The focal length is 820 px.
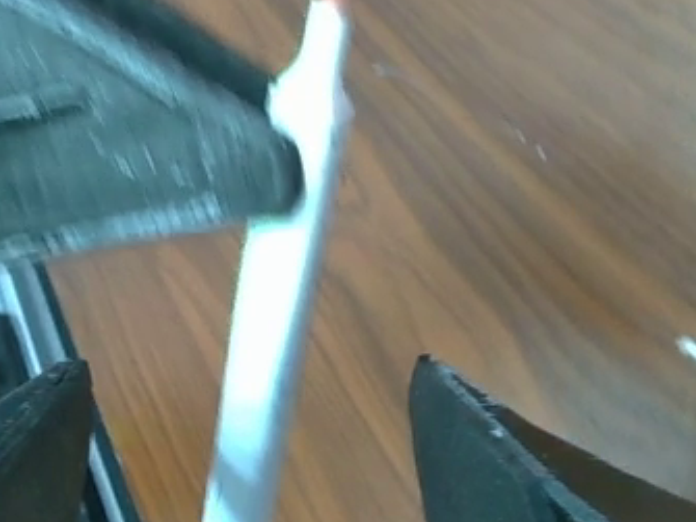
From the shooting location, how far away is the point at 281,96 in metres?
0.120

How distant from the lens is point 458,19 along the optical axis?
28.4cm

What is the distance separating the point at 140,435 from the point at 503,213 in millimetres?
208

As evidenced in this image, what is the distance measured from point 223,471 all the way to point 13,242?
55mm

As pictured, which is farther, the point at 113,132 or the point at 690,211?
the point at 690,211

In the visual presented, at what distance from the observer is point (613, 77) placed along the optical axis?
0.241 m

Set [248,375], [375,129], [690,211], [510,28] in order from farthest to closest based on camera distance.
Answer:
[375,129] → [510,28] → [690,211] → [248,375]

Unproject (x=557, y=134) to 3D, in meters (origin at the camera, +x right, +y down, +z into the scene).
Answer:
(0.061, -0.037, 0.250)

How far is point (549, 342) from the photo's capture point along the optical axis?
0.790ft

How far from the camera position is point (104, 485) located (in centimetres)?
39.7

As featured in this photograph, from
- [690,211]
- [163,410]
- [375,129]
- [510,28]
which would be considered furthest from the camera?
[163,410]

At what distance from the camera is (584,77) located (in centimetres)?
24.8

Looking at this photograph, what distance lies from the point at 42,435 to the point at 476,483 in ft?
0.199

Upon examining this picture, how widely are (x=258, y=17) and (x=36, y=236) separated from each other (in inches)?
10.19

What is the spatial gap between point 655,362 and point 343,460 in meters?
0.113

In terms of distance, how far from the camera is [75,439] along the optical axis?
135mm

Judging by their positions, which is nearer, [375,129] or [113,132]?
[113,132]

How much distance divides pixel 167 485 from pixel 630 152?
23.5cm

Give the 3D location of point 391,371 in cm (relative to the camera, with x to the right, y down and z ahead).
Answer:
(1.4, 3.7, 27.8)

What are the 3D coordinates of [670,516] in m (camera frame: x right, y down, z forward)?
(0.030, 0.024, 0.080)

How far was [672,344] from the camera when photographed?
0.217 m

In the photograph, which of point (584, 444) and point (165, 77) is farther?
point (584, 444)

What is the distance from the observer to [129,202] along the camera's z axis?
12.2 centimetres
